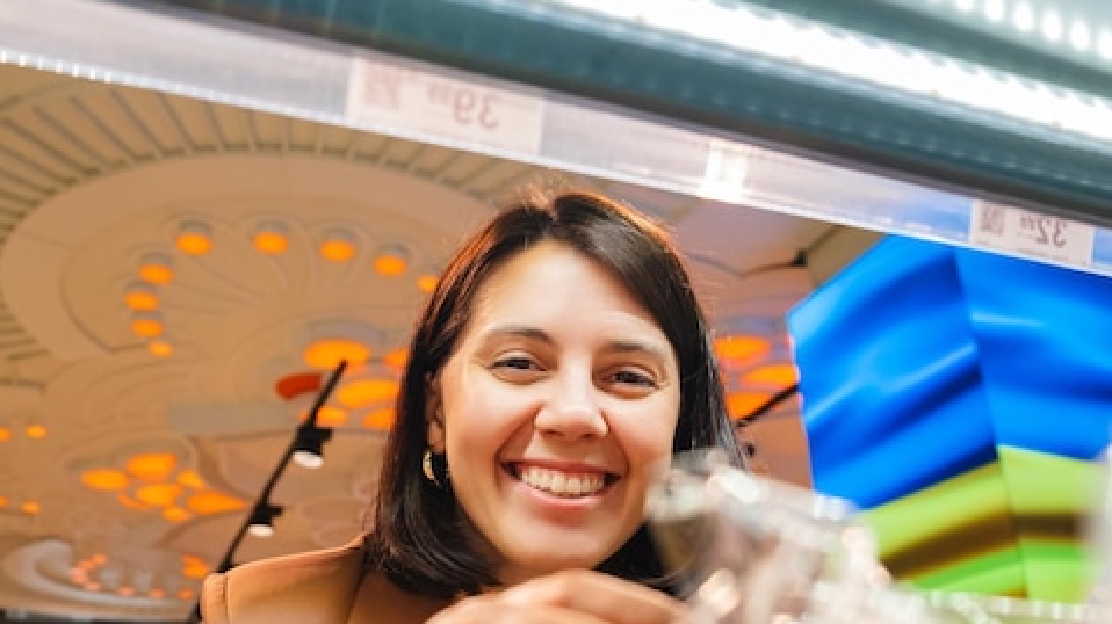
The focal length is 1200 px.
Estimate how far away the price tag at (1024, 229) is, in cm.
121.4
